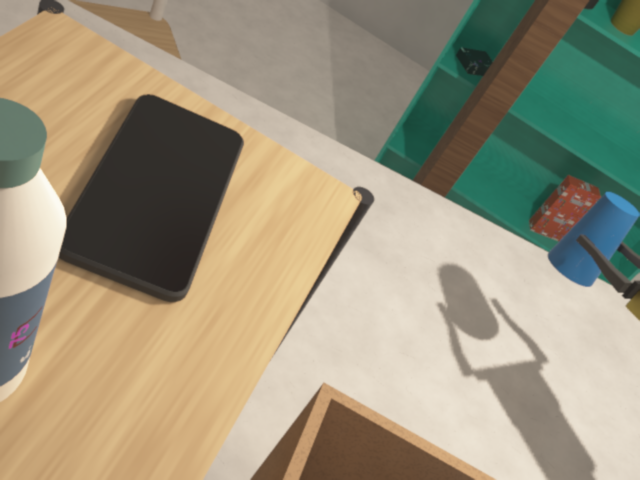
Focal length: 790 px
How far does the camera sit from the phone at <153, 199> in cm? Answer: Approximately 44.5 centimeters
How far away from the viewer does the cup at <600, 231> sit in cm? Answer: Approximately 94.3 centimeters
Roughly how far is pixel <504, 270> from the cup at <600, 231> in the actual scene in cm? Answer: Approximately 29.8 centimeters
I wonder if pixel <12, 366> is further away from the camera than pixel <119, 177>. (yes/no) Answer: No
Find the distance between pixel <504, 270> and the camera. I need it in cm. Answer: Approximately 123.1 centimeters
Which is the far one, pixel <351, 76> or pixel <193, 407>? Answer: Pixel <351, 76>
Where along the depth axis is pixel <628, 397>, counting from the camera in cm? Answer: Approximately 115.1 centimeters
